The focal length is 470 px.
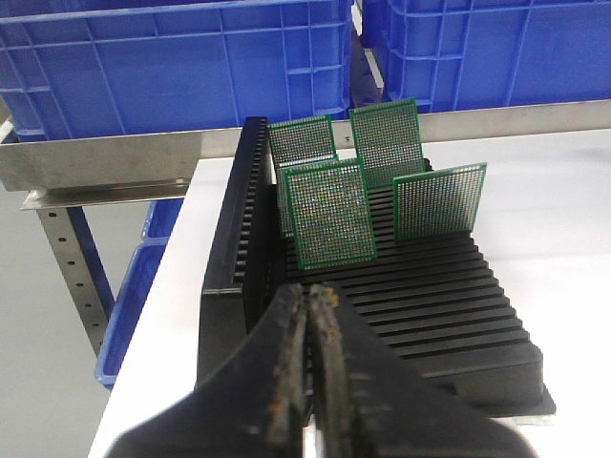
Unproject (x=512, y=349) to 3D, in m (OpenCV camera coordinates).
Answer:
(0.113, 0.078, 0.260)

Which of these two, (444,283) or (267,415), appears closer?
(267,415)

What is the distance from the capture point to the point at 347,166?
1.140ft

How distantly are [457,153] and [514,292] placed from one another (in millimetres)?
243

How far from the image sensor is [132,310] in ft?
2.987

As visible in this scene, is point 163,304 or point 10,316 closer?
point 163,304

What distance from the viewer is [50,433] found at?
1075 millimetres

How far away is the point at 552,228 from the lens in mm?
414

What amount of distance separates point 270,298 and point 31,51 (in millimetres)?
394

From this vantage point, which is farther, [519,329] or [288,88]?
[288,88]

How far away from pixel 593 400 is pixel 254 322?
0.650 feet

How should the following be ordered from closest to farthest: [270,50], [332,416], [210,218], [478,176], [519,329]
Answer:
[332,416], [519,329], [478,176], [210,218], [270,50]

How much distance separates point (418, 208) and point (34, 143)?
18.67 inches

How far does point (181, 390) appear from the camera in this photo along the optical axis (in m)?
0.293

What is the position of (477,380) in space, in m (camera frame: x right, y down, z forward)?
(0.093, 0.094, 0.257)

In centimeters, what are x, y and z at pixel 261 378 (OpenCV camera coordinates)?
(-0.7, 2.8, 7.6)

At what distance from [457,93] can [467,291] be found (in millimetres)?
327

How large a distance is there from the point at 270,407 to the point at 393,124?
38.3 centimetres

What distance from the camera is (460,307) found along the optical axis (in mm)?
294

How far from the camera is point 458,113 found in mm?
570

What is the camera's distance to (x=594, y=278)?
35.5 centimetres

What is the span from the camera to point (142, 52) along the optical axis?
0.513 metres

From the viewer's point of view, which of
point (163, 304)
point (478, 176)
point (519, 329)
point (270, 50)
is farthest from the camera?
point (270, 50)
